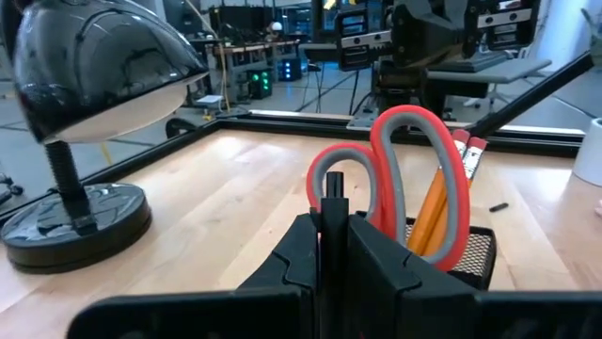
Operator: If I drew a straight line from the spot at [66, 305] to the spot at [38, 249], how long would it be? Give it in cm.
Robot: 6.3
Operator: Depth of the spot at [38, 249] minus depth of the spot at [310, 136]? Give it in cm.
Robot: -33.7
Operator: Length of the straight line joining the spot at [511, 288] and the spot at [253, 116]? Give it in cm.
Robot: 56.9
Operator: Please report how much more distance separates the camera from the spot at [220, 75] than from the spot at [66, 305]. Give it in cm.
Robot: 401.1
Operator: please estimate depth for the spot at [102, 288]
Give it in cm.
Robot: 25.3
